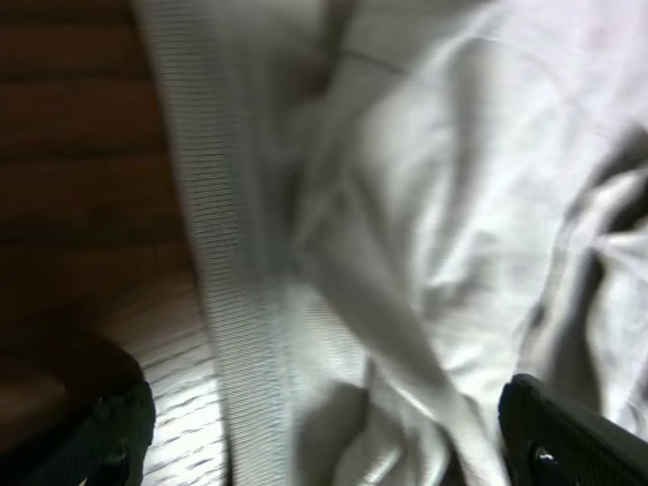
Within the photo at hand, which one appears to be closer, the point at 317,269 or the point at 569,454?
the point at 569,454

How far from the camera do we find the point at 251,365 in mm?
109

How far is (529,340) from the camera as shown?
13.7 centimetres

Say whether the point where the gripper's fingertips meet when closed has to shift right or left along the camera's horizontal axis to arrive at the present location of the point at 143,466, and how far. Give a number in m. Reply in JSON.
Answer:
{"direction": "left", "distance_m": 0.038}

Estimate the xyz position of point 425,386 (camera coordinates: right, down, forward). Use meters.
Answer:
(0.026, 0.037, 0.111)

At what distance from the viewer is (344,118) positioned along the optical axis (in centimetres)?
10.3

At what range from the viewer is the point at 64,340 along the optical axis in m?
0.088

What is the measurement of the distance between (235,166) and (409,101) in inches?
1.74

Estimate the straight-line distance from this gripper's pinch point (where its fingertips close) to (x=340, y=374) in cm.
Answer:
2.3

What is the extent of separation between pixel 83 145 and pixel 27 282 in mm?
28

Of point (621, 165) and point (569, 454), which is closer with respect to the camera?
point (569, 454)

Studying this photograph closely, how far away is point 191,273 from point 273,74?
0.049 m

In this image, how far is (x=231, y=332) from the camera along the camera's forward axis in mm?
105

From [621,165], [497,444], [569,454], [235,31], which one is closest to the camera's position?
[569,454]

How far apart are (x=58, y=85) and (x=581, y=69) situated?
135mm

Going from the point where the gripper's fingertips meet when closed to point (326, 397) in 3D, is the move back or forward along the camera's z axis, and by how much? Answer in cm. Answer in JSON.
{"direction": "forward", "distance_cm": 2.2}

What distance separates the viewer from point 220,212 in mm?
100

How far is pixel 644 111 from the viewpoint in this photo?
0.475 feet

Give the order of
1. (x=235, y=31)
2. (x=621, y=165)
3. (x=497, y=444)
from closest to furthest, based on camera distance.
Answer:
1. (x=235, y=31)
2. (x=497, y=444)
3. (x=621, y=165)

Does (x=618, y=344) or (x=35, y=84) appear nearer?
(x=35, y=84)

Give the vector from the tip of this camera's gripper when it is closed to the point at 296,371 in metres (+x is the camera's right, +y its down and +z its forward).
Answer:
(-0.007, -0.001, 0.017)

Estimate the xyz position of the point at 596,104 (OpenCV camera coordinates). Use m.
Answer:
(0.084, -0.043, 0.134)

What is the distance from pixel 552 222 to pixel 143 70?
0.398 feet

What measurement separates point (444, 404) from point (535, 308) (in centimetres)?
4.8

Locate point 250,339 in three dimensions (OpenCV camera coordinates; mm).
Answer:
(-18, 24, 108)

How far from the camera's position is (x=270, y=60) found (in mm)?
99

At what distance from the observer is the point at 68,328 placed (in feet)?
0.289
